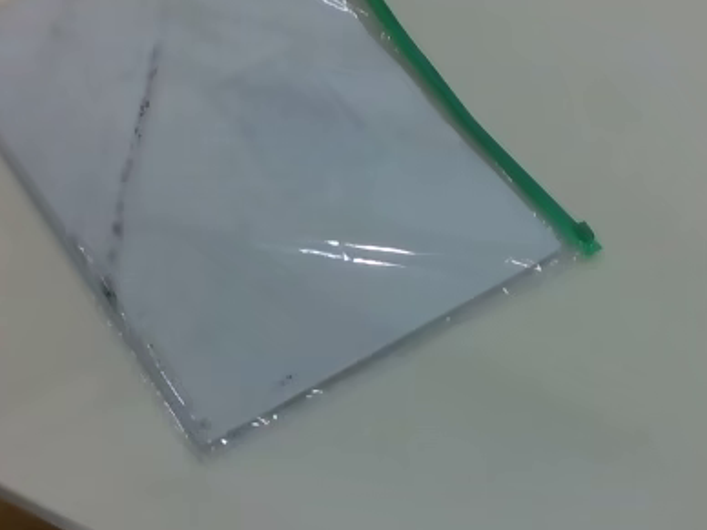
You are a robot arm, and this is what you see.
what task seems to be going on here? It may be handling a zip pouch on a table, but nothing is being gripped in view, so the exact task isn't clear.
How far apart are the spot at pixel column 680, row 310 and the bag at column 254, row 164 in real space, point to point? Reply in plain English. The estimated distance from the bag at column 254, row 164 to the spot at pixel column 680, row 310 is 23.7 cm.
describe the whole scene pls A clear plastic pouch with a green slider zip lies flat on a pale tabletop, with what looks like white paper inside. There are some dark smudges on the left part of the pouch and shiny reflections on the plastic. The rest of the visible table is mostly empty.
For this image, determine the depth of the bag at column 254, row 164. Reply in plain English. The z-distance from the camera to the bag at column 254, row 164 is 60.3 cm.
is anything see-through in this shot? Yes, the plastic is clear.
